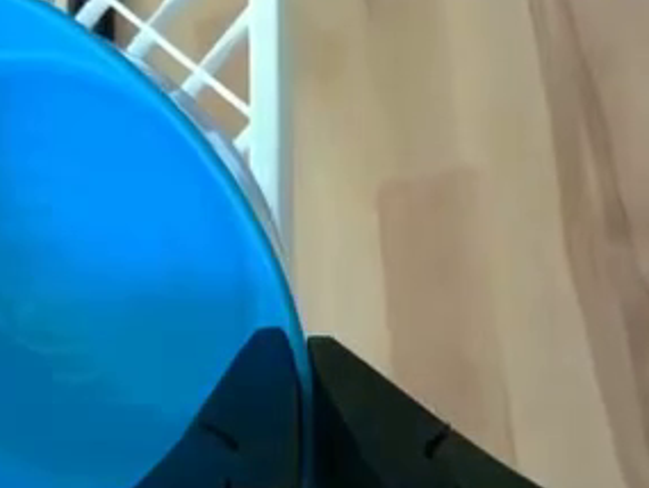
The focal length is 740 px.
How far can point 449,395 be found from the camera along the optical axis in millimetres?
300

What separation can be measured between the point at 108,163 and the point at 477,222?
0.212 metres

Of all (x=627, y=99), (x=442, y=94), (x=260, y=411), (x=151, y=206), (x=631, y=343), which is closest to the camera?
(x=260, y=411)

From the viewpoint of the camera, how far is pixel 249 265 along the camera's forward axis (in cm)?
12.2

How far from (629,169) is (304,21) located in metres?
0.165

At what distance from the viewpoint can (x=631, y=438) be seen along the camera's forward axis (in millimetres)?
276

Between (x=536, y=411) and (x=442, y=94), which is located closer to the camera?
(x=536, y=411)

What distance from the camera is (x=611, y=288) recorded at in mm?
290

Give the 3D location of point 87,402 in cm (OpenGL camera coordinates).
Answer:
(-4.5, -3.0, -13.7)

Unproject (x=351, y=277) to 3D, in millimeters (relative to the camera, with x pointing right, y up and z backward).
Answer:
(11, -14, -325)

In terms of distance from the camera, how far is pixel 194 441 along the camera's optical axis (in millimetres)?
72

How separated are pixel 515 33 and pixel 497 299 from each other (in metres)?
0.116

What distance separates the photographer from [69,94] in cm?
12.2

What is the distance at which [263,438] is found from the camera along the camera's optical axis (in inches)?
2.87

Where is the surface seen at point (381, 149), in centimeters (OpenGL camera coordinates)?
(2.4, 4.2, -33.5)

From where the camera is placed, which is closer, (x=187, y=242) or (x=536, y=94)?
(x=187, y=242)

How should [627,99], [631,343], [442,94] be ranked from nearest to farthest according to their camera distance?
[631,343]
[627,99]
[442,94]

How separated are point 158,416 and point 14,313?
0.034 metres

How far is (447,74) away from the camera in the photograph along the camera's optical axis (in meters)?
0.332

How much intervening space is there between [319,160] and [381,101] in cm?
3.8

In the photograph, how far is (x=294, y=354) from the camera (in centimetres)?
9.4

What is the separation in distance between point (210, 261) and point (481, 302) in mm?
197

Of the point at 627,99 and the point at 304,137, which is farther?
the point at 304,137
